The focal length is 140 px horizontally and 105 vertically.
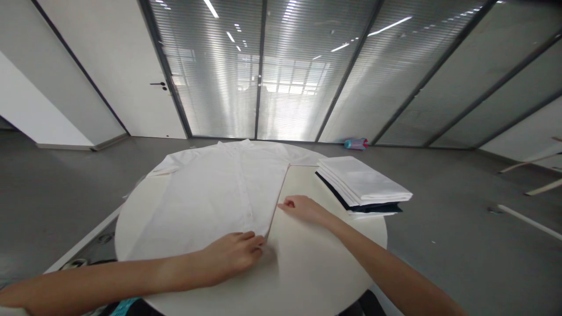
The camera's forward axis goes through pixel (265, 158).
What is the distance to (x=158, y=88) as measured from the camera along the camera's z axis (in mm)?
1709

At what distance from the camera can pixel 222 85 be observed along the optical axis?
10.817 ft

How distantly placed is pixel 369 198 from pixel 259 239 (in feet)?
0.96

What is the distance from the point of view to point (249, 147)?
0.74m

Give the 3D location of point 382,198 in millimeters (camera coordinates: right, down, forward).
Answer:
(298, 134, 353)

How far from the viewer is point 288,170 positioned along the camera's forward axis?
576 millimetres

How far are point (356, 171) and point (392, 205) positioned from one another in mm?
153

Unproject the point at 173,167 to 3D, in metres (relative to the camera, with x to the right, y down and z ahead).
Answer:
(-0.361, 0.051, 0.552)

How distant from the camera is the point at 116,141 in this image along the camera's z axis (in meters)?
2.11

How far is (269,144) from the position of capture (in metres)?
0.77

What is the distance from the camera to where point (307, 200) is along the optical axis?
1.175 feet

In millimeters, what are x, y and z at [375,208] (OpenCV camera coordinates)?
(312, 188, 391)

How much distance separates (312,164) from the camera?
2.062 feet

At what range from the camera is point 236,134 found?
5176mm
